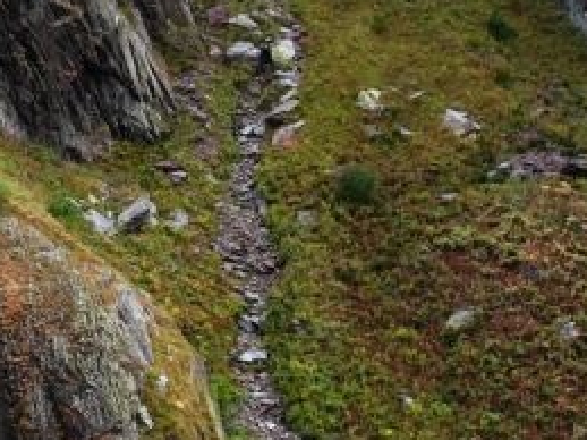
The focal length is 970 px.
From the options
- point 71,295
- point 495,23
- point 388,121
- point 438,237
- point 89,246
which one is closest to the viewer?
point 71,295

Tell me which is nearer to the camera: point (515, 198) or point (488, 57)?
point (515, 198)

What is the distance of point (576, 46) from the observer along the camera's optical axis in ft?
138

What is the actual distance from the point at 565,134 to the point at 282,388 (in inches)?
610

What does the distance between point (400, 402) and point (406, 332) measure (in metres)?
2.49

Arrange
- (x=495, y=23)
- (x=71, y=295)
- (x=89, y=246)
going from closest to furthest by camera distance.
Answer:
(x=71, y=295), (x=89, y=246), (x=495, y=23)

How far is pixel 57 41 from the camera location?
3064 cm

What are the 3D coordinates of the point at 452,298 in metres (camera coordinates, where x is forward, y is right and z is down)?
(27.32, 4.16, 2.13)

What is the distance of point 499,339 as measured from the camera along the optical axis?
26.0m

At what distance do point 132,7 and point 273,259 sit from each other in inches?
491

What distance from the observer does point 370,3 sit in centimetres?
4254

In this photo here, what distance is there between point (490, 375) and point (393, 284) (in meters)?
4.08

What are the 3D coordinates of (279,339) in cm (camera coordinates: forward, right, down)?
(2571, -38, 312)

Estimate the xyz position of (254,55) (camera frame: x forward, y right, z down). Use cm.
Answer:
(3826, -156, -632)

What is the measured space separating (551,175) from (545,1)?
15146 mm

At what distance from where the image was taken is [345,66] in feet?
123

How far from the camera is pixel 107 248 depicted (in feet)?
83.9

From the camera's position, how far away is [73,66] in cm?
3095

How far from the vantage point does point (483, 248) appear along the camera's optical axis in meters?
28.8

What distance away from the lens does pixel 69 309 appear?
1944cm

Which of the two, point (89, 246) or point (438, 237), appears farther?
point (438, 237)

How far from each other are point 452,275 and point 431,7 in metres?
17.9

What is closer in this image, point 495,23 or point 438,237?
point 438,237
